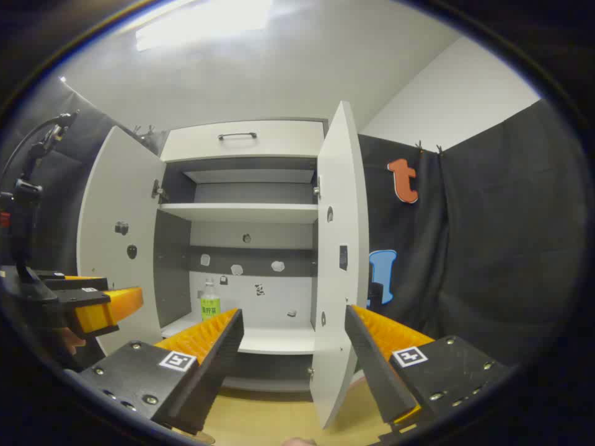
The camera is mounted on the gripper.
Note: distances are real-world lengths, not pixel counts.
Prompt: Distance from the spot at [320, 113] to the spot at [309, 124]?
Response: 1.965 m

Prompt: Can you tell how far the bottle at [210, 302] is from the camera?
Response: 0.507 m

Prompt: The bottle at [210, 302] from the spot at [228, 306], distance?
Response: 0.255 m

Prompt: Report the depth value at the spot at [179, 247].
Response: 0.640 m

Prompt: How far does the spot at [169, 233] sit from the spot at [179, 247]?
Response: 0.097 m

